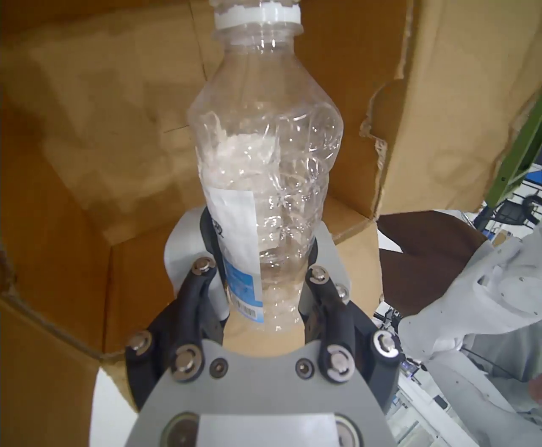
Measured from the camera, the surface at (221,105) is 68 millimeters away.
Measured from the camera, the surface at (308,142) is 73 millimeters away.
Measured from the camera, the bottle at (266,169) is 73 millimeters away.
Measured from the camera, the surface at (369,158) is 207 millimeters away.
